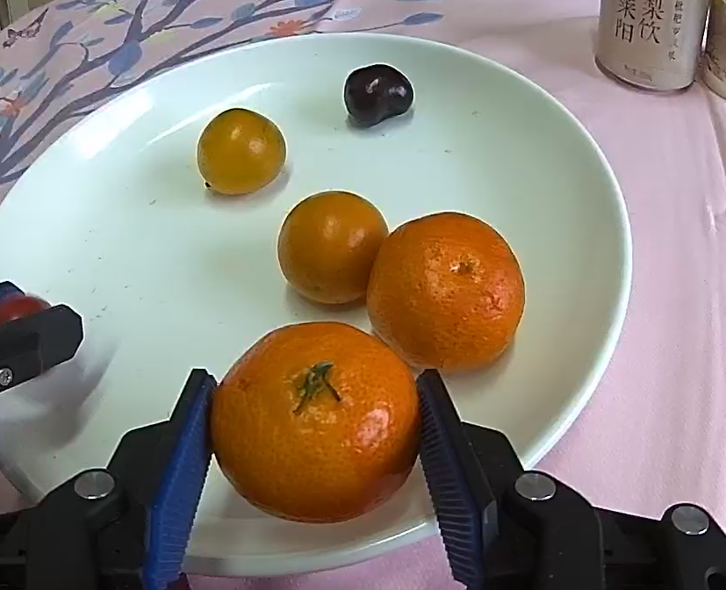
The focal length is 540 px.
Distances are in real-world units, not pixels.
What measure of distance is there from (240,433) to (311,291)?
85 mm

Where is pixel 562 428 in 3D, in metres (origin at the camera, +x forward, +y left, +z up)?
(0.126, -0.050, -0.033)

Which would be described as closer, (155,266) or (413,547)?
(413,547)

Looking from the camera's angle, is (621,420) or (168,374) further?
(168,374)

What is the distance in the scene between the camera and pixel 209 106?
265 mm

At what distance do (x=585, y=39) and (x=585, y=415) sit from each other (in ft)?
0.840

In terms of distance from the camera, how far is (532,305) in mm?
174

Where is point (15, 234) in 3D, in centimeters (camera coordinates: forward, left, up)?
(20.3, 15.3, 2.4)

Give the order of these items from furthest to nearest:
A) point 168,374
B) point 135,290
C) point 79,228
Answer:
point 79,228 > point 135,290 > point 168,374

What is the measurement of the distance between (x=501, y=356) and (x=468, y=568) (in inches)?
3.96

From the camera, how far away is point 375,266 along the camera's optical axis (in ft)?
0.528

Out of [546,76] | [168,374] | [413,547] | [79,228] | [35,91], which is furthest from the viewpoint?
[35,91]

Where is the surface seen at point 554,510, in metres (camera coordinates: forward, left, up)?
(0.072, -0.028, -0.032)

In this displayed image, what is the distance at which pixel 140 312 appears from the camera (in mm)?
200

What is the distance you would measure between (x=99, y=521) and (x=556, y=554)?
6.3 centimetres

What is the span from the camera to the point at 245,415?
0.100 m

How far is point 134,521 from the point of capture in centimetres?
6.9

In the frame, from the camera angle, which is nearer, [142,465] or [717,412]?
[142,465]

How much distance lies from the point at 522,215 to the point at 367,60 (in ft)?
0.395

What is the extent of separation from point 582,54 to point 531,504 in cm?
30.2

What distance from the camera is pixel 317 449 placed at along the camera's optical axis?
0.095 m

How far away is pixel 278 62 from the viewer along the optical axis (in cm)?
26.6

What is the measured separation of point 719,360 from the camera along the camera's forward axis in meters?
0.163
